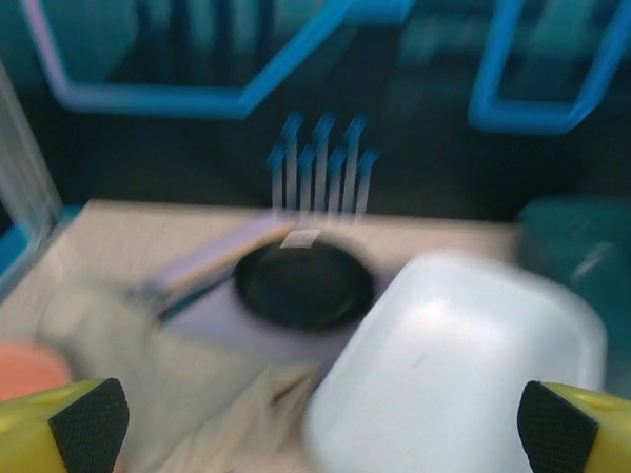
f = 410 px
[request] Say whether the arm needs to shift left or right to align with the white tray at pixel <464, 379>.
[reply] Right, that's it.
[request] What's the camera's distance to the pink cup at pixel <11, 375> (m)? A rough figure will do.
[reply] About 0.28 m.
[request] In a straight line, how far is the black round dish at pixel <303, 284> from the fingertips (m)? A rough figure will do.
[reply] Looks like 0.34 m.
